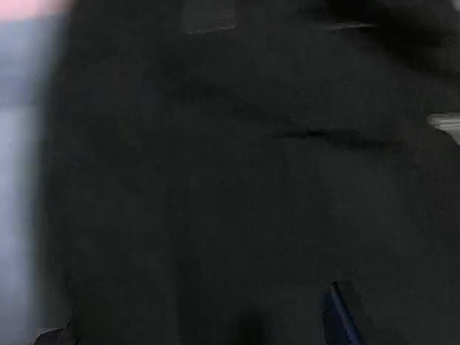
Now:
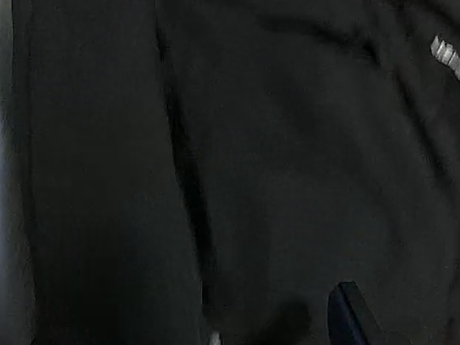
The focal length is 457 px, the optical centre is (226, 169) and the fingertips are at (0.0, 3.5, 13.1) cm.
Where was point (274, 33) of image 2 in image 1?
[285, 140]
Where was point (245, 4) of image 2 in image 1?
[258, 112]
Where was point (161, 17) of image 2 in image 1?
[180, 143]
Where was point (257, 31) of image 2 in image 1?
[269, 140]
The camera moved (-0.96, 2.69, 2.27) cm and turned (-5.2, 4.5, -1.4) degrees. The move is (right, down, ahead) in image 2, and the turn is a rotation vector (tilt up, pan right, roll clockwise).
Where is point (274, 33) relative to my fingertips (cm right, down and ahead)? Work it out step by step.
Match in image 1: (285, 140)
Lens distortion: too large to triangulate
Depth ≈ 21.1 cm
Right of the camera ≈ 2.3 cm
Down from the camera ≈ -6.5 cm
Offset = (right, down, depth) − fingertips = (2.3, -6.5, 21.1) − (0.0, 3.5, 13.1) = (2.3, -10.0, 8.0) cm
Between the fingers? no
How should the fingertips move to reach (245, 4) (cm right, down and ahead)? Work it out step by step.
Match in image 1: (258, 112)
Lens distortion: too large to triangulate
Depth ≈ 21.0 cm
Right of the camera ≈ 0.9 cm
Down from the camera ≈ -8.0 cm
Offset = (right, down, depth) − fingertips = (0.9, -8.0, 21.0) − (0.0, 3.5, 13.1) = (0.9, -11.5, 7.9) cm
Between the fingers? no
